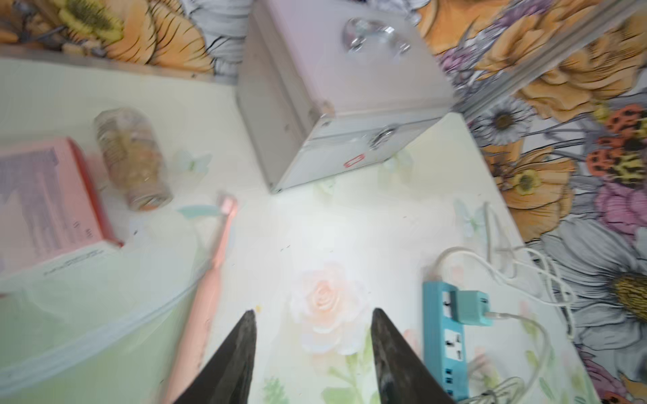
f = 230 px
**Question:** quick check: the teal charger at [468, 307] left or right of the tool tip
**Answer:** right

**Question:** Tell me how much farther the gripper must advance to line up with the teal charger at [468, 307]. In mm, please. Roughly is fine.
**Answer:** 161 millimetres

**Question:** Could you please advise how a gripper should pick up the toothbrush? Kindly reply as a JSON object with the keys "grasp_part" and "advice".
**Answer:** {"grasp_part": "handle", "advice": "Close the fingers gently across the thick part of the handle, and avoid touching the bristles."}

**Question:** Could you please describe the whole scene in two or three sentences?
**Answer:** Several everyday items rest on a pale surface printed with flowers, including a metallic case, a pink toothbrush, a small clear container, a pinkish-red box and a power strip with cables. Fabric with large, colourful flowers surrounds the surface at the top and right. Two dark gripper fingertips reach in from the bottom edge.

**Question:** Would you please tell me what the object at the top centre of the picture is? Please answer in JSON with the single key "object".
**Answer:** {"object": "a silver-grey metallic case with a handle on its lid"}

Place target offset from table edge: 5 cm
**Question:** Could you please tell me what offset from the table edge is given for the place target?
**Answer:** The place target's offset from the table edge is given as 5 cm.

